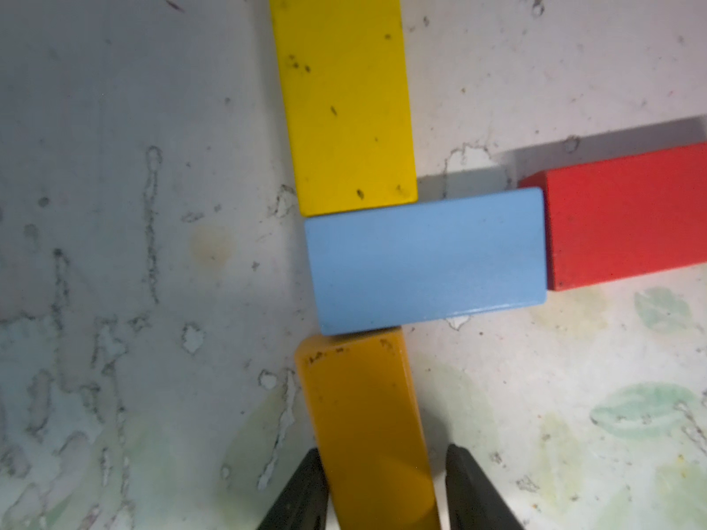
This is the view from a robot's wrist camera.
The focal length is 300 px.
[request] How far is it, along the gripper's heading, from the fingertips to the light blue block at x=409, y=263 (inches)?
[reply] 0.2 in
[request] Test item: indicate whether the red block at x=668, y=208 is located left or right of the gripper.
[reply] right
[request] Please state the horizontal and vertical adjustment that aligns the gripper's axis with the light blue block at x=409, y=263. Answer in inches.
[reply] right: 0.2 in; up: 2.2 in
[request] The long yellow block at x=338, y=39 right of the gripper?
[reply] no
